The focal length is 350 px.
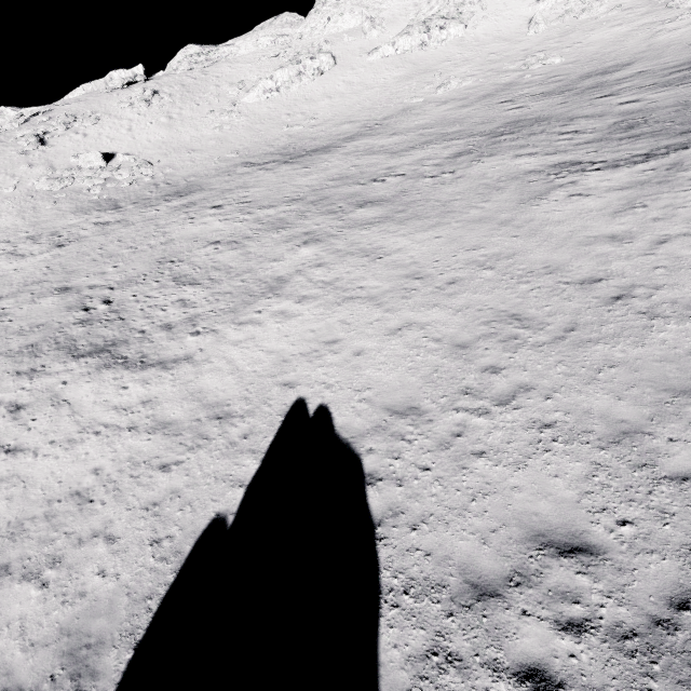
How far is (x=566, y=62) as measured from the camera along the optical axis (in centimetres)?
3084

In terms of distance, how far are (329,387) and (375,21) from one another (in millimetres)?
55156

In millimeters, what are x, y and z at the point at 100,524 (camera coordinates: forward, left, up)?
(8859, 6271, -4582)

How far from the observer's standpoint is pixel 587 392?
7.66m

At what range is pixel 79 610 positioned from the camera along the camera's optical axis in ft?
24.5

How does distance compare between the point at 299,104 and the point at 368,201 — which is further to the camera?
the point at 299,104

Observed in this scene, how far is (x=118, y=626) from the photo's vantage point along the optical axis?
7.02 m

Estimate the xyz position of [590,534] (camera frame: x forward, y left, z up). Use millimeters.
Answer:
(5898, -4175, -3235)

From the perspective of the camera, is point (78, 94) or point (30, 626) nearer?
point (30, 626)

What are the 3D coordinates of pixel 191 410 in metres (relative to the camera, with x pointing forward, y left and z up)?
(11.20, 4.99, -2.12)

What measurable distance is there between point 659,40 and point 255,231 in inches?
1469

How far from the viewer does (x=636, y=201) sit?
11.7m

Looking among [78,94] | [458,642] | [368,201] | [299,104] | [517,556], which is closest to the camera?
[458,642]

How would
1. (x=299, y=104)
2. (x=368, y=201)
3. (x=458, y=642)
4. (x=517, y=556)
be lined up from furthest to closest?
(x=299, y=104) > (x=368, y=201) > (x=517, y=556) > (x=458, y=642)

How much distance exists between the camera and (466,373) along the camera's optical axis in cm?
917

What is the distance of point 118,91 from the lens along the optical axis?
43469 mm

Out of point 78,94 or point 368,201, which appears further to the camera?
point 78,94

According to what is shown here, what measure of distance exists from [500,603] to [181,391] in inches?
417

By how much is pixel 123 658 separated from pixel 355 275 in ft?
40.6

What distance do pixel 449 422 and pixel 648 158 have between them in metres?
14.0

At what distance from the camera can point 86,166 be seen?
110 ft

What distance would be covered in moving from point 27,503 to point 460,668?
11.6 metres

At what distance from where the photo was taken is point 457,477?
7.33m
